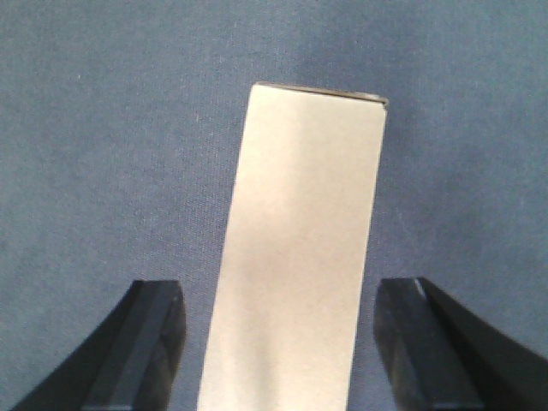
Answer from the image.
1. Can you tell how far point [192, 147] is from the camera in cm? A rough figure will do. Spell it out.
Thirty-two centimetres.
2. Checking: how far is point [360, 21] from my camera right now in cm? A rough figure will do. Spell it out.
Thirty-three centimetres.
3. What's the 3D distance point [192, 147] to point [27, 98] in cm? A rough figure will do. Spell it out.
Fourteen centimetres.
4. Which is farther away in this picture, point [89, 236] or point [258, 380]?
Point [89, 236].
5. Camera-wise, point [371, 169] or point [27, 98], which is closer?
Point [371, 169].
6. Give me the range from the camera to point [522, 36]. (Unit: cm) A rough figure will do. Spell it out.
Thirty-two centimetres.
7. Give me the direct distance from point [371, 169] to point [89, 236]. (Unit: cm) A rough figure will do. Spell it out.
Twenty-four centimetres.
8. Straight-line distance, point [522, 36] to point [360, 21] in cm? A rough figure will do. Spell it out.
Twelve centimetres.
